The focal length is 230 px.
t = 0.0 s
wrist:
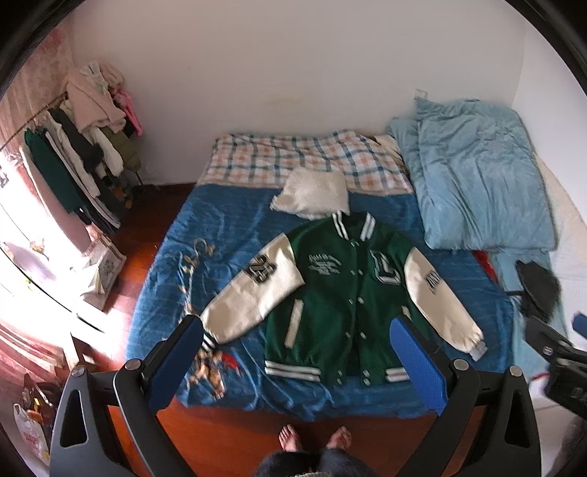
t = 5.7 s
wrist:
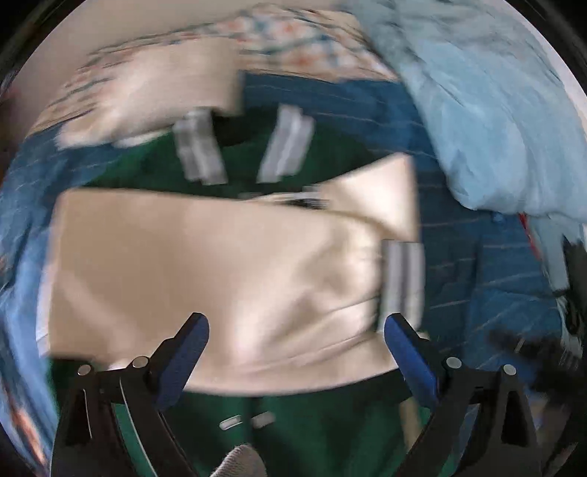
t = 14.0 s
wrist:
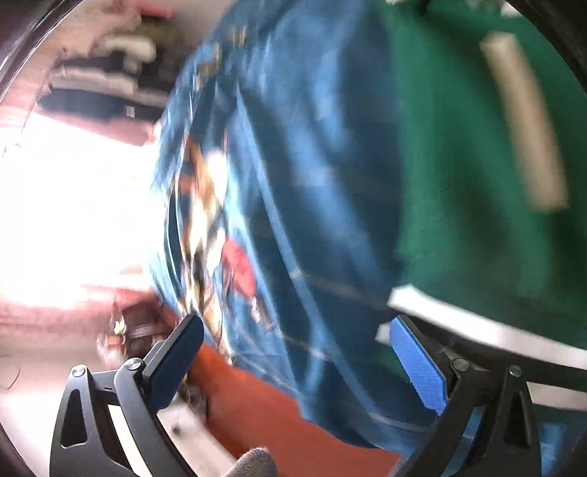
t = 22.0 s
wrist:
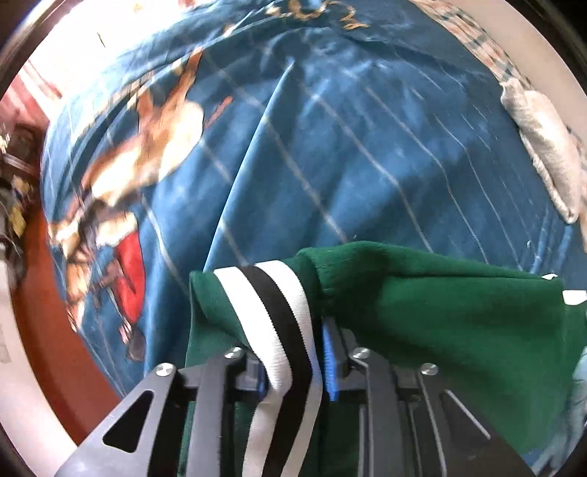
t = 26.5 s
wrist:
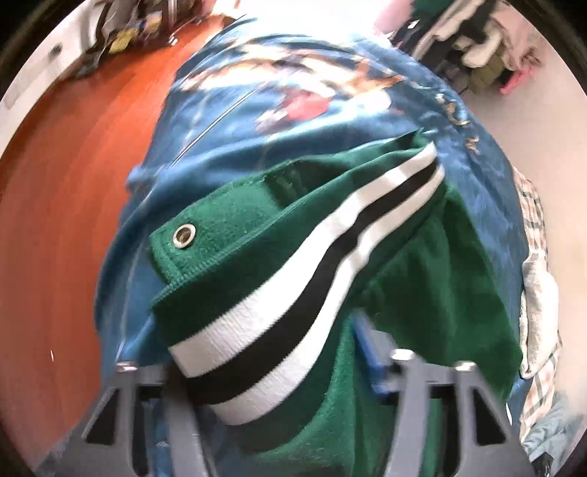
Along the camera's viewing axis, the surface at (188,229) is 80 mm out.
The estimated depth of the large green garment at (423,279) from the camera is 134 mm.
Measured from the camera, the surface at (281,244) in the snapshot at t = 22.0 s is 155 mm away.
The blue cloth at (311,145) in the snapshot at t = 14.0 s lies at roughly 161 mm from the camera.
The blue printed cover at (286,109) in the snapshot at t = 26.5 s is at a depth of 179 mm.
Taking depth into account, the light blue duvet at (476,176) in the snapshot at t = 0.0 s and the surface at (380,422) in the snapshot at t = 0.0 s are 1334 mm apart.
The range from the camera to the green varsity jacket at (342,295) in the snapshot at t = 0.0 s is 737 mm.
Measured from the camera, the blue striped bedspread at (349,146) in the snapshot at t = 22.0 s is 177 mm away.
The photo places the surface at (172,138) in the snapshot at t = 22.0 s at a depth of 168 mm.
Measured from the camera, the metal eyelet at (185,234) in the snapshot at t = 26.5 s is 80 mm away.
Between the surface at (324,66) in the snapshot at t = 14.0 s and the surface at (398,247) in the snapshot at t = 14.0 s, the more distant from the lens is the surface at (324,66) in the snapshot at t = 14.0 s.
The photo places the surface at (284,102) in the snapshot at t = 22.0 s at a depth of 182 mm.
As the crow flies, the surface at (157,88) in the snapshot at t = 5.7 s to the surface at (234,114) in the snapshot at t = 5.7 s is 149 mm.
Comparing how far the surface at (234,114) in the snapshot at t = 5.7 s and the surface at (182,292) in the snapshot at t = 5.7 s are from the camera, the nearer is the surface at (182,292) in the snapshot at t = 5.7 s.
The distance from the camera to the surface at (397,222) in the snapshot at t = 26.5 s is 121 mm.
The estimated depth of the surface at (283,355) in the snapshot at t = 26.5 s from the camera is 68 mm.
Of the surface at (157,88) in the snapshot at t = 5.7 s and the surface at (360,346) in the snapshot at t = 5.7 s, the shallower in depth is the surface at (360,346) in the snapshot at t = 5.7 s.
